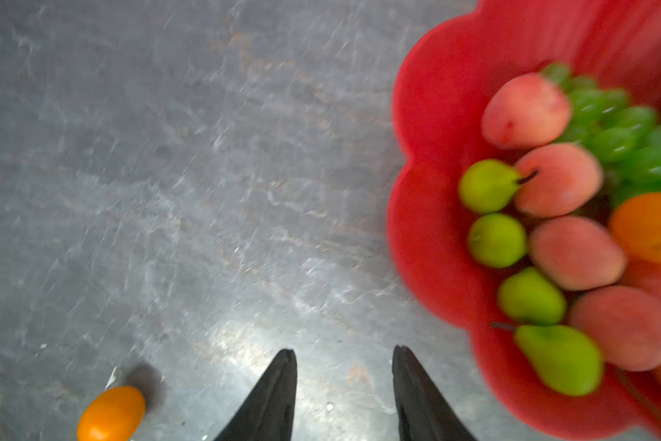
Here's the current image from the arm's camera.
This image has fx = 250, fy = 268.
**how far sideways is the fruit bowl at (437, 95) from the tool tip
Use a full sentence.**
Measured sideways from the fingers, the position of the fruit bowl at (437, 95) is 5.6cm to the right.

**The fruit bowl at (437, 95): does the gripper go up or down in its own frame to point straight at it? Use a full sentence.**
In gripper coordinates, pointing straight at the fruit bowl at (437, 95) requires the gripper to move up.

